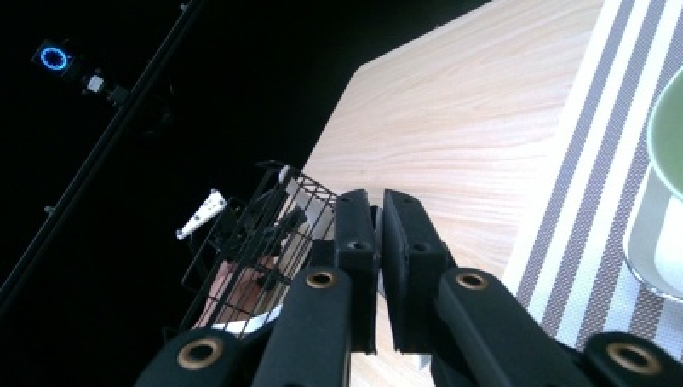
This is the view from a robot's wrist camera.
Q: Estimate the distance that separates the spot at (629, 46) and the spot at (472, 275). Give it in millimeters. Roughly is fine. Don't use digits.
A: Three hundred twenty-two millimetres
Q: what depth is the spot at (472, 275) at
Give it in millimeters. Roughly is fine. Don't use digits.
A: Seventy-one millimetres
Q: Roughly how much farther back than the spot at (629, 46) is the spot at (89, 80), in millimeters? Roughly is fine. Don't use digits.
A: Seven hundred twenty-five millimetres
